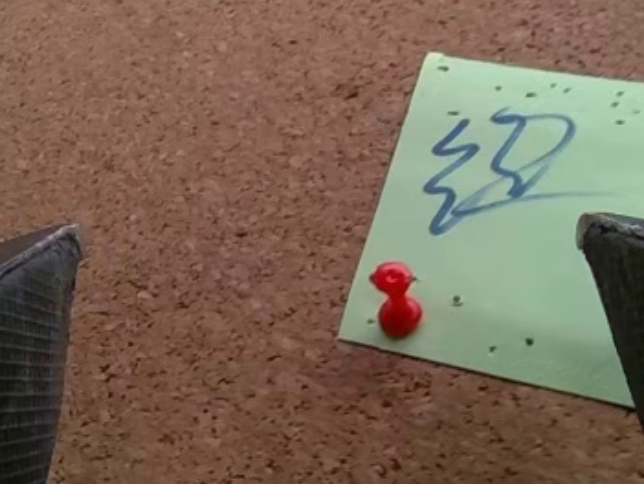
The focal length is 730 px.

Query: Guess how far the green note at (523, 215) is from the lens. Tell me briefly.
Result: Close to 14.0 cm.
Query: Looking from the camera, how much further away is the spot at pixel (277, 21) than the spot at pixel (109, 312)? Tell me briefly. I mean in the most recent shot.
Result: The spot at pixel (277, 21) is farther by 4.9 cm.
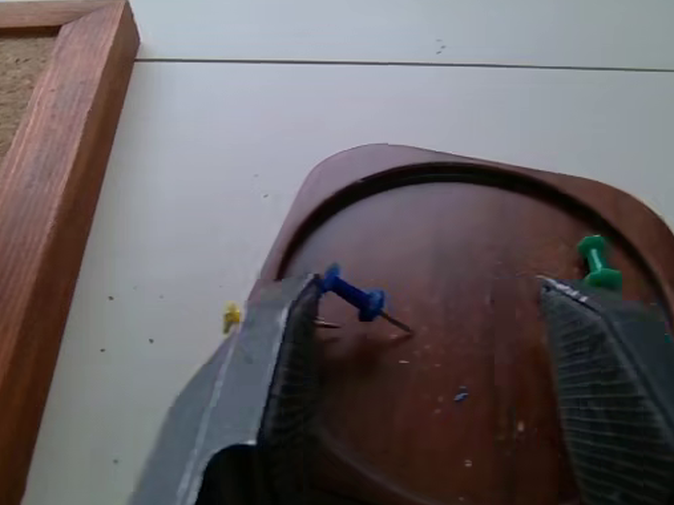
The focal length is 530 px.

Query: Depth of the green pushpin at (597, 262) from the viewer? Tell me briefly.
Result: About 11.8 cm.
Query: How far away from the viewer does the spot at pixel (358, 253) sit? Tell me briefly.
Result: 12.5 cm or so.
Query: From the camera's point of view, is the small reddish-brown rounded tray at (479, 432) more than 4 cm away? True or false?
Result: True.
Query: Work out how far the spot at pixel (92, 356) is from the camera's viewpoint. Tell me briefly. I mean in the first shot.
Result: Roughly 12.8 cm.
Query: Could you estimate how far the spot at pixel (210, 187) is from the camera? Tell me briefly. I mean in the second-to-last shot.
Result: I'd say 15.1 cm.
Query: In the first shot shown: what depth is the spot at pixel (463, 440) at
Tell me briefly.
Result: It's about 11.6 cm away.
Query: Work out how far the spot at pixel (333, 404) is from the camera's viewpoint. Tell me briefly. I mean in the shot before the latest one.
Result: 12.1 cm from the camera.
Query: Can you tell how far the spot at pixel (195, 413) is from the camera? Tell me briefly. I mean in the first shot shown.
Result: About 12.1 cm from the camera.
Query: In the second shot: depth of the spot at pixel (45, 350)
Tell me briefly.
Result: It's about 11.6 cm away.
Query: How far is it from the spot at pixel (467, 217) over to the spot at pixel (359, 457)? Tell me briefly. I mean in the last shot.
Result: Around 6.5 cm.
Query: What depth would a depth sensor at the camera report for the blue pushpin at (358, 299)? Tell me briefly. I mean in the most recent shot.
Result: The blue pushpin at (358, 299) sits about 11.2 cm away.
